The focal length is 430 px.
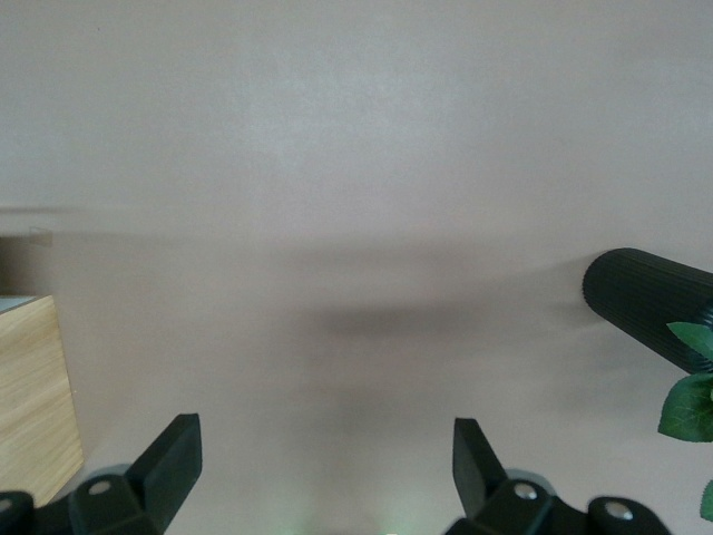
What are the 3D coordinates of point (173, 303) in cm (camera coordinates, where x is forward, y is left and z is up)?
(55.9, 24.2, -4.5)

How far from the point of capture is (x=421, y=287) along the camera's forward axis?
547 mm

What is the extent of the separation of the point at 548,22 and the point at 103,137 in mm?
535

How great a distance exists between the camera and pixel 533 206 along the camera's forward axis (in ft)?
1.715

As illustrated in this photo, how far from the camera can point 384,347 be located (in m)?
0.567

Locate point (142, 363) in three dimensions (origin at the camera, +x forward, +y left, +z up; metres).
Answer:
(0.580, 0.294, -0.128)

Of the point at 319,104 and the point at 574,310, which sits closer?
the point at 319,104

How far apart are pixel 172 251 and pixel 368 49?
0.340m

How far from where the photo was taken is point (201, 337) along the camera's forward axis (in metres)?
0.569

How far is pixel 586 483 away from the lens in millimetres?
608

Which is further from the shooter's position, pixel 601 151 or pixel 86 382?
pixel 86 382

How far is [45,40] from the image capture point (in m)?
0.492

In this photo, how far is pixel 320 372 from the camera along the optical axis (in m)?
0.577

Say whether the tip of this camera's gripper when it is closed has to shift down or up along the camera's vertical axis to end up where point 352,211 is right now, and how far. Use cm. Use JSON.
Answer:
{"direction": "up", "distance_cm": 13.1}

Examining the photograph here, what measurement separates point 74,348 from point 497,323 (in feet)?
1.855

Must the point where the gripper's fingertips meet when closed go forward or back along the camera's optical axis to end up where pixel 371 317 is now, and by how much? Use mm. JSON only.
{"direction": "forward", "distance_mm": 394}

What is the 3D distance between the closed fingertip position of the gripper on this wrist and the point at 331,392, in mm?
433

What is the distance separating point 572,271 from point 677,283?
13.6cm

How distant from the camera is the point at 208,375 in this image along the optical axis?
58.1 centimetres

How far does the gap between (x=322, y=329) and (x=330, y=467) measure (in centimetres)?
20.9

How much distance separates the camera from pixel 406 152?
0.511 metres

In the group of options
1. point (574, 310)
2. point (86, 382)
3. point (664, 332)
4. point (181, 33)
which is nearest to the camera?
point (664, 332)

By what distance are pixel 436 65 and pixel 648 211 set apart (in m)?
0.313

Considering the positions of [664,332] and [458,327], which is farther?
[458,327]

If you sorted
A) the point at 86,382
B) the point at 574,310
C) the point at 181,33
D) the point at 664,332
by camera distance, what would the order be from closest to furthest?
the point at 664,332
the point at 181,33
the point at 574,310
the point at 86,382

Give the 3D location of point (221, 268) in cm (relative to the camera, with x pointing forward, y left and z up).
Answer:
(54.7, 17.6, 0.2)

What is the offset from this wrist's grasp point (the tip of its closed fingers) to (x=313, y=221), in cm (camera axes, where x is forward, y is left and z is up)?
(36.8, 4.5, 11.9)
